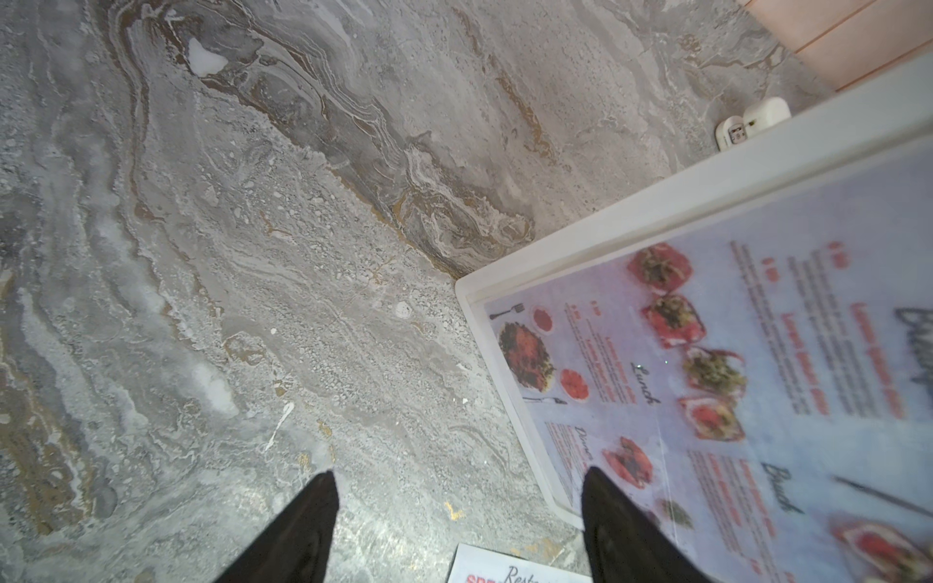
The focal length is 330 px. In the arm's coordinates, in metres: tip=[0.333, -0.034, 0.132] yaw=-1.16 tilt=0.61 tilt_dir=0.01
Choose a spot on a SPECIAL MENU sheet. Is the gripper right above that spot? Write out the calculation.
SPECIAL MENU sheet: pixel (733, 364)
Where the gripper would land: (409, 398)
Gap right in the image ≈ 0.083 m
Gap up in the image ≈ 0.032 m
Image right, in the arm's axes = (cos(yaw), sin(yaw)) = (cos(-1.16), sin(-1.16)) = (0.399, -0.917)
Image up, in the arm's axes = (-sin(yaw), cos(yaw)) = (0.917, 0.399)
Move = gap right · image right + gap up · image up = 0.083 · (0.399, -0.917) + 0.032 · (0.917, 0.399) = (0.062, -0.063) m
Goal = tip + move = (0.333, -0.034) + (0.062, -0.063) = (0.395, -0.097) m
Distance to move = √(0.062² + (-0.063)²) = 0.088 m
Lined up (within 0.02 m)? 0.088 ≥ 0.02, so no
